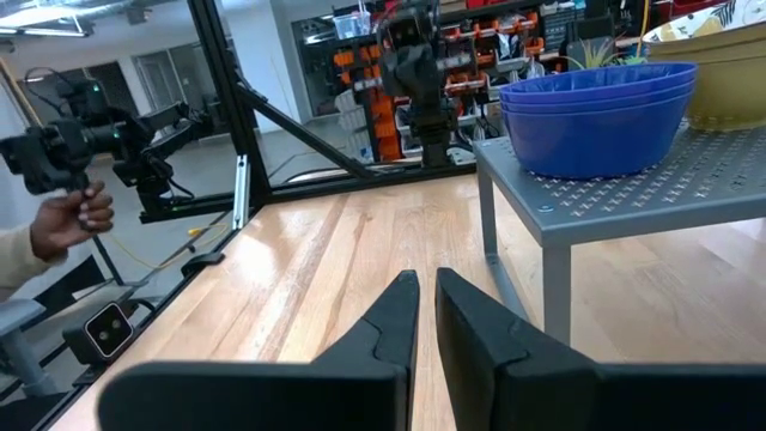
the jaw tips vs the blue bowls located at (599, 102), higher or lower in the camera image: lower
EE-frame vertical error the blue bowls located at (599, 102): 0.040 meters up
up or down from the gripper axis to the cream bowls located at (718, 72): up
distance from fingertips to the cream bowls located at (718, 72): 0.289 meters
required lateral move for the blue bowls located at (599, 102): right
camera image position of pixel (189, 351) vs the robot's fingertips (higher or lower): lower
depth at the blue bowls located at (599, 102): 0.214 meters
